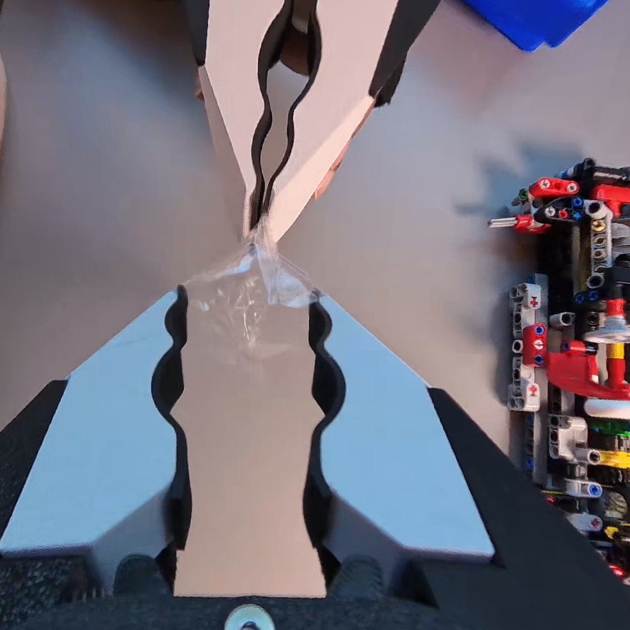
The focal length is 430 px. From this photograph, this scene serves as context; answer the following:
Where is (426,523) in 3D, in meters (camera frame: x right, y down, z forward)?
(0.016, 0.032, 0.068)

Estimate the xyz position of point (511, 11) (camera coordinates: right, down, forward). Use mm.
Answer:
(110, -177, 282)

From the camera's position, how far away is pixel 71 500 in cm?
6.2

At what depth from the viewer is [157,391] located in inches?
3.40

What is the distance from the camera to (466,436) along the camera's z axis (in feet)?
0.280

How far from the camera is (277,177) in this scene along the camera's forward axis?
14.9cm

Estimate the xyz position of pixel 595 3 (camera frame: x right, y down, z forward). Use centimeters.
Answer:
(13.9, -15.9, 25.5)

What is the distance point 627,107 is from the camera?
32.2cm

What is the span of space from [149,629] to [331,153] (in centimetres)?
14.3

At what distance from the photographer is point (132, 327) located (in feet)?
0.344

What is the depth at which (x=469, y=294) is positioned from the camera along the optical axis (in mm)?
271

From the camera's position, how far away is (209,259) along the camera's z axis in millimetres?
236

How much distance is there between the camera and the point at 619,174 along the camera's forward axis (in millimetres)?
266
